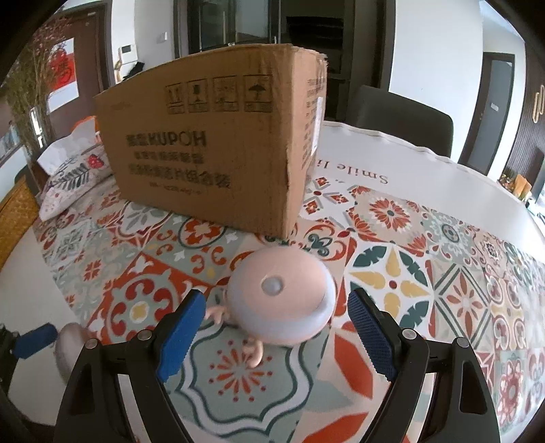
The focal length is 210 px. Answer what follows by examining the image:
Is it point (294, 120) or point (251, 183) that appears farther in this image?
point (251, 183)

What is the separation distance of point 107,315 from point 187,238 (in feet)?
0.358

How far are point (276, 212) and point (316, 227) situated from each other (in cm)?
5.8

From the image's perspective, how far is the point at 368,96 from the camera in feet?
1.740

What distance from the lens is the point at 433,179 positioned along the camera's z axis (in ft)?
0.958

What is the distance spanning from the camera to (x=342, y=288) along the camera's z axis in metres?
0.154

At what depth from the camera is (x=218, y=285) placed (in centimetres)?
15.5

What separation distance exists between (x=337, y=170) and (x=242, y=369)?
0.269 metres

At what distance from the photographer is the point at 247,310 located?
114 millimetres

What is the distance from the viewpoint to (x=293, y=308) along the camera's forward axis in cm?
11.2

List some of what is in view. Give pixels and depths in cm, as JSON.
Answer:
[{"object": "cardboard box", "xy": [218, 147], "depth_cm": 13.3}, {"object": "pink round toy", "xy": [279, 298], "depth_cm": 11.4}]

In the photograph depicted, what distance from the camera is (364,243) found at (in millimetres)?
187

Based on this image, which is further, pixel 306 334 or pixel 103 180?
pixel 103 180

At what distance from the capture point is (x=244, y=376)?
0.359ft

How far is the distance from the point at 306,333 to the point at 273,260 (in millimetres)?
50

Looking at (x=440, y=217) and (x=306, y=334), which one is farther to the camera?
(x=440, y=217)

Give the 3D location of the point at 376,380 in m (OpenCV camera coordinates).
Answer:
(0.067, 0.096, 0.102)

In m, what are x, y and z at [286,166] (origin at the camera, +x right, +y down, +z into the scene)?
(0.007, -0.043, 0.129)
